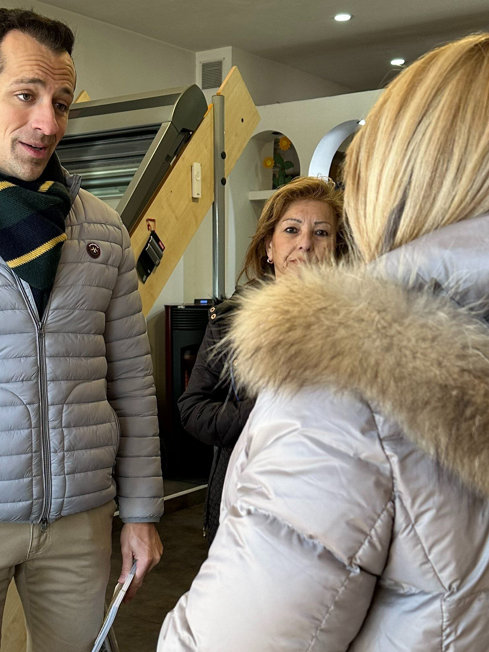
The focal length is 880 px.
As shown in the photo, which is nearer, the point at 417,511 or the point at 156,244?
the point at 417,511

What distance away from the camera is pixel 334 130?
5216mm

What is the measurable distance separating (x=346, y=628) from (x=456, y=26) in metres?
6.69

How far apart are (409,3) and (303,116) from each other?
0.95 m

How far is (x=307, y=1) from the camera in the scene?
19.4 ft

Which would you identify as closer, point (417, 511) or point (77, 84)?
point (417, 511)

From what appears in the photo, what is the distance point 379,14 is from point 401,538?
6050 millimetres

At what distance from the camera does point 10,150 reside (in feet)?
5.48

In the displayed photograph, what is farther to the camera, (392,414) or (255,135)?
(255,135)

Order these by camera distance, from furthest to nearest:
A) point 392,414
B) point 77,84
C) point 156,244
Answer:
point 77,84
point 156,244
point 392,414

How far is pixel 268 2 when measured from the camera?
19.3 ft

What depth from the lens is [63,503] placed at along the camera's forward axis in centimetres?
165

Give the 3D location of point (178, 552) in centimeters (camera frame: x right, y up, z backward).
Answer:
(-35, -121, -462)

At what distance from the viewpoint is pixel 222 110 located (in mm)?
3932

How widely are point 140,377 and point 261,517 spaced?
3.89 feet

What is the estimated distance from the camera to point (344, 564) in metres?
0.73

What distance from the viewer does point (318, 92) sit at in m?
8.32

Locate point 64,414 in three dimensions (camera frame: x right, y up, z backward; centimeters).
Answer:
(-34, -17, -165)

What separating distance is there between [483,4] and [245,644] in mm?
6266

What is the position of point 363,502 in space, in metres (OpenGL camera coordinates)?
(0.10, -0.15, -0.73)

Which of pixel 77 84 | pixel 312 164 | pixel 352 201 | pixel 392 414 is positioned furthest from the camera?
pixel 77 84

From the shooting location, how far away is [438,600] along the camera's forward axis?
0.75m

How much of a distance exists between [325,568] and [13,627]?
236 cm
